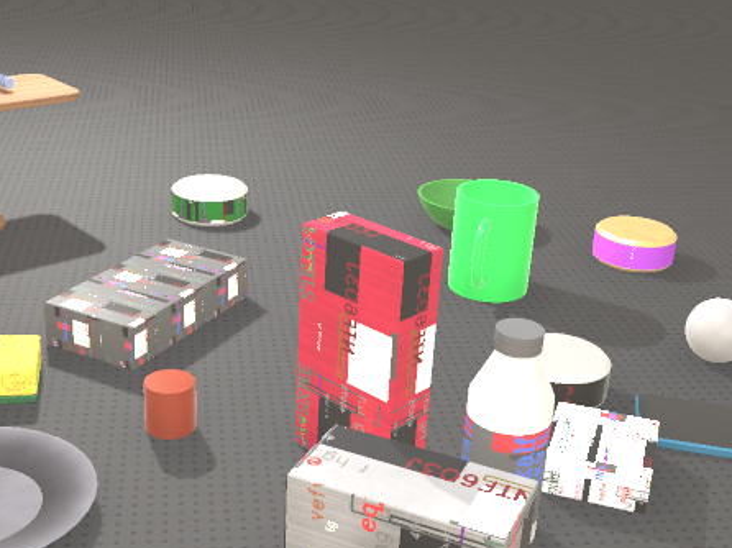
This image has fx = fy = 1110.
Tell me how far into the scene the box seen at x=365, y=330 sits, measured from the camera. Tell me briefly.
Estimated at 74.0 cm.
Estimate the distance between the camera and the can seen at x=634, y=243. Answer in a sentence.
That's 115.7 cm.
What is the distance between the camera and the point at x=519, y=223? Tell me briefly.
105.2 cm, roughly.
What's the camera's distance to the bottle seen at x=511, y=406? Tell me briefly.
Looks like 67.4 cm.
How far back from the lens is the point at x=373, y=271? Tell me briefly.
Maybe 72.0 cm.
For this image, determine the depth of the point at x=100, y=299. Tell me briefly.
Maybe 93.9 cm.
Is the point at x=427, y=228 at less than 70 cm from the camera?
no
